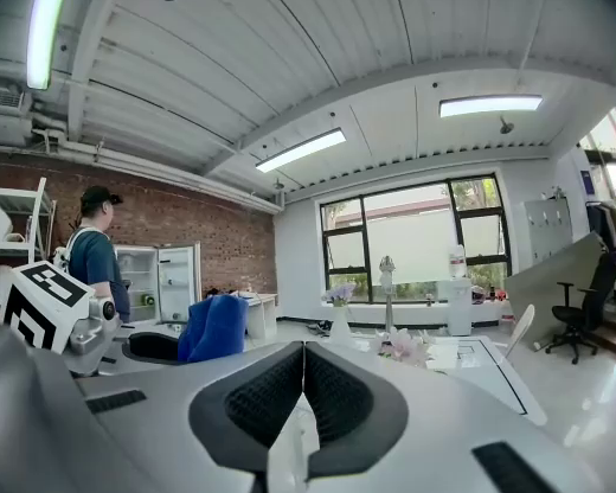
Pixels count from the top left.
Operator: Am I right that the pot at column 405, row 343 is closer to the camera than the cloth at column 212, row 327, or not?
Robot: No.
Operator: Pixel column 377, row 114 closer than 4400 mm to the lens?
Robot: Yes.
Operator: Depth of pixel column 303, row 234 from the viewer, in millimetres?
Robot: Pixel column 303, row 234 is at a depth of 3808 mm.
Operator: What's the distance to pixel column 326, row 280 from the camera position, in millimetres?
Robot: The camera sees pixel column 326, row 280 at a depth of 3727 mm.
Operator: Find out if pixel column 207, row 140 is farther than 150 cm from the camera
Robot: Yes.
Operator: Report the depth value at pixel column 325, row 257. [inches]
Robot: The z-distance from the camera to pixel column 325, row 257 is 148.7 in.
